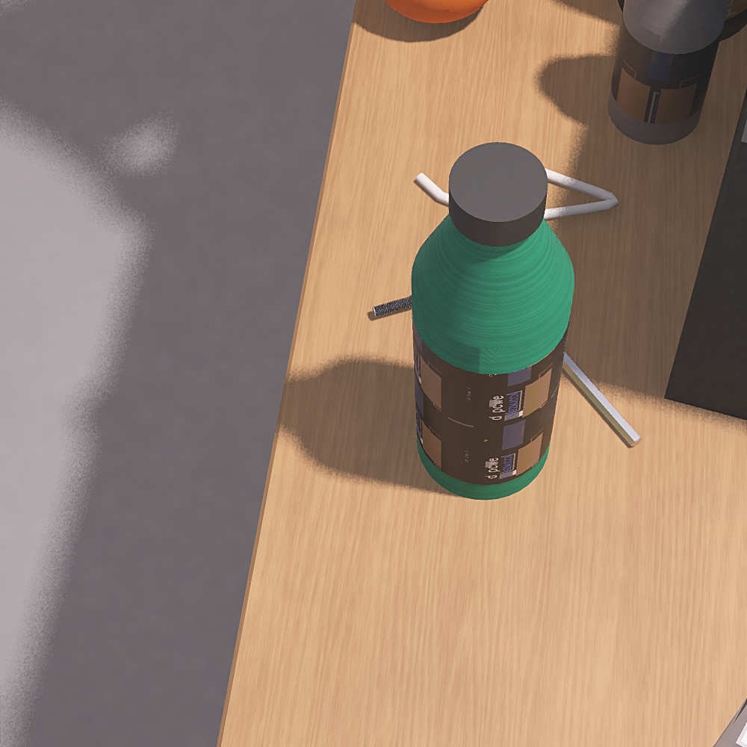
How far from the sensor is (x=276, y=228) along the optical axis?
61.65 inches

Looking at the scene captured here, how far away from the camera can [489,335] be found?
17.60 inches

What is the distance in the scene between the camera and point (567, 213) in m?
0.619

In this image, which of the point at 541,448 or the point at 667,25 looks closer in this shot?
the point at 541,448

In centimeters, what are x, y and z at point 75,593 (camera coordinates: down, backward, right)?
(21.8, -136.3, -29.5)

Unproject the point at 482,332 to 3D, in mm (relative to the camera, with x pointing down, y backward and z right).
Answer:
(-13, -447, 35)

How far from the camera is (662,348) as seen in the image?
0.588m

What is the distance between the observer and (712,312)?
51.1 cm

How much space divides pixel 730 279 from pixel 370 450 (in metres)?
0.165

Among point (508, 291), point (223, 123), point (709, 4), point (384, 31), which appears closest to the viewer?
point (508, 291)

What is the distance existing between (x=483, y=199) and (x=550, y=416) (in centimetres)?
13.2

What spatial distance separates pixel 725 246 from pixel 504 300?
0.296 ft

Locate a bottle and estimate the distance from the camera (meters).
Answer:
(490, 326), 0.445 meters

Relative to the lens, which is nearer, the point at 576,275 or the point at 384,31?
the point at 576,275

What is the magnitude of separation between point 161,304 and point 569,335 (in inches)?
38.79

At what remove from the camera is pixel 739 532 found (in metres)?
0.546

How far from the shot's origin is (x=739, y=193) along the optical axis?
44.9cm

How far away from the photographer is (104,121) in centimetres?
165.3
